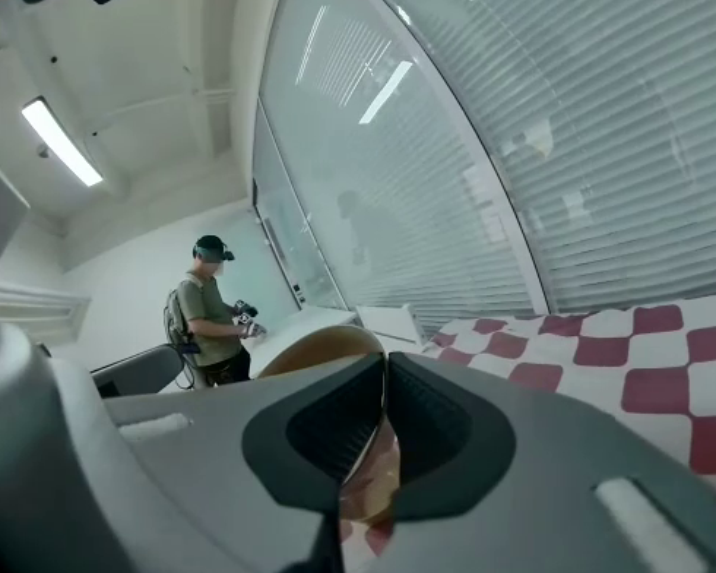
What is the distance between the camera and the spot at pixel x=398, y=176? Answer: 21.5in
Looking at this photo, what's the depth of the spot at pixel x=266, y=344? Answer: 55.4in
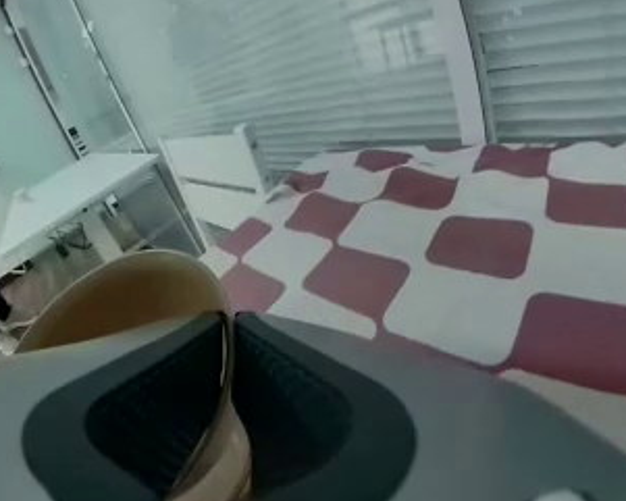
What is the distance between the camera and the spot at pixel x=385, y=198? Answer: 14.1in
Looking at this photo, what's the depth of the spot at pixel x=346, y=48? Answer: 15.2in
